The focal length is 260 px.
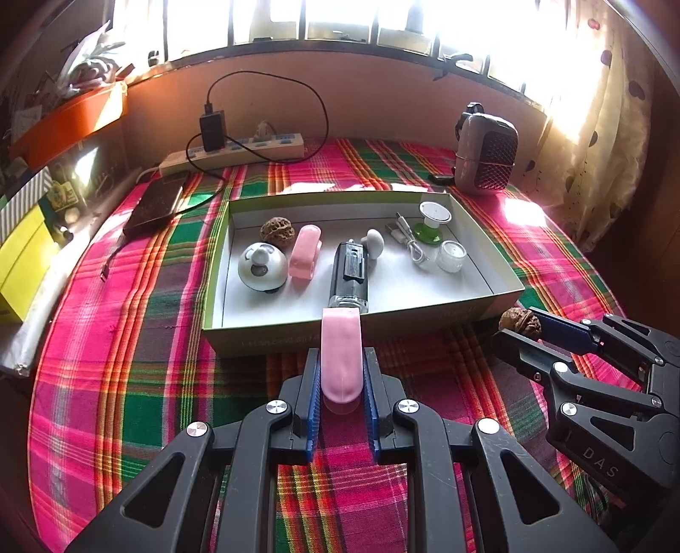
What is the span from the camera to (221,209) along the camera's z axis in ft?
0.918

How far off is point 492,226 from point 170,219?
40.9 centimetres

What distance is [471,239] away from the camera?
24.4cm

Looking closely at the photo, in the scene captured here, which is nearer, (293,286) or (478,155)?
(293,286)

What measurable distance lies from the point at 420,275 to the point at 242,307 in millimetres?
154

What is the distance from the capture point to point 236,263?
21.9cm

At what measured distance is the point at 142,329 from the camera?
6.67 inches

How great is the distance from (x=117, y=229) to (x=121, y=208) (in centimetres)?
7.8

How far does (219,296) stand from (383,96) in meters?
0.507

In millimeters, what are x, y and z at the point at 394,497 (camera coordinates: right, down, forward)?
(31, 119, 112)

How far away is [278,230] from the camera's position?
0.214m

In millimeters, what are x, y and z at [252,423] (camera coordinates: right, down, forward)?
(-27, 41, 70)

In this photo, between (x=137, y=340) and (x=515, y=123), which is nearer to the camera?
(x=137, y=340)

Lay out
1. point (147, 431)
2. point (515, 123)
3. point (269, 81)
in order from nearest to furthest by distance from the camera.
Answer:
1. point (147, 431)
2. point (269, 81)
3. point (515, 123)

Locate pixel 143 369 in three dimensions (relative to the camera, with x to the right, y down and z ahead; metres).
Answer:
(-0.147, 0.059, 0.148)

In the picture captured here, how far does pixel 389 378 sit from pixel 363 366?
15 millimetres

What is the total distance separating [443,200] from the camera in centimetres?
27.2

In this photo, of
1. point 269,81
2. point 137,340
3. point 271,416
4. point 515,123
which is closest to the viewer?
point 271,416

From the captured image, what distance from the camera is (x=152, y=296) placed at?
7.48 inches

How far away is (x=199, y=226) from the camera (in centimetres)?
25.7

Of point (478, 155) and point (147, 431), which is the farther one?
point (478, 155)

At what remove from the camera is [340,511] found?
0.349ft

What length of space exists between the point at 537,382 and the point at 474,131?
0.337m
